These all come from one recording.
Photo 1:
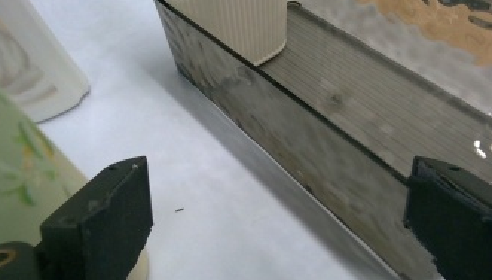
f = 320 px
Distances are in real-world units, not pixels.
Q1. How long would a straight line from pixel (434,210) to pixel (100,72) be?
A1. 30.3 centimeters

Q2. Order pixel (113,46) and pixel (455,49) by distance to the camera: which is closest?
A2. pixel (455,49)

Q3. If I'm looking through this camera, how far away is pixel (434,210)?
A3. 8.3 centimeters

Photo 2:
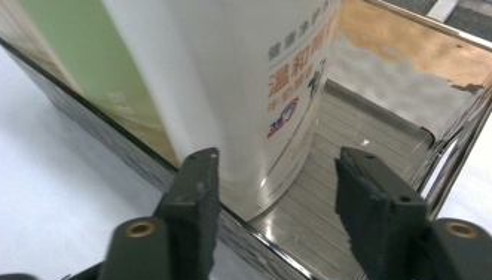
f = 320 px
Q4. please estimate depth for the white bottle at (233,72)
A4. 9.4 centimeters

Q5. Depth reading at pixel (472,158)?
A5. 21.5 centimeters

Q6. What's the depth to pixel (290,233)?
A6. 19.4 centimeters

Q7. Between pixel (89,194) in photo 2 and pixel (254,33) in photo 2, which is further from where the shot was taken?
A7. pixel (89,194) in photo 2

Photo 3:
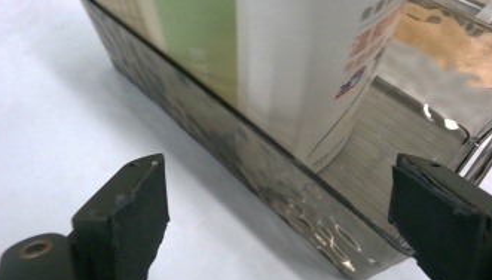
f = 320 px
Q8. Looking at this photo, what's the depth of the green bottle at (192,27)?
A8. 15.6 centimeters

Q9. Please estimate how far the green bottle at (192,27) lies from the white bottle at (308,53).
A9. 6.6 centimeters

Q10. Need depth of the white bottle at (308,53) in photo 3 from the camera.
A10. 11.6 centimeters

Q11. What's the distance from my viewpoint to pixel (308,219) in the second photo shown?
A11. 19.8 centimeters

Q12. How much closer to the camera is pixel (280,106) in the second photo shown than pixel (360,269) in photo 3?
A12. 6.4 centimeters

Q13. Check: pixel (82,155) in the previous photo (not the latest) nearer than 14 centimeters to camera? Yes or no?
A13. no

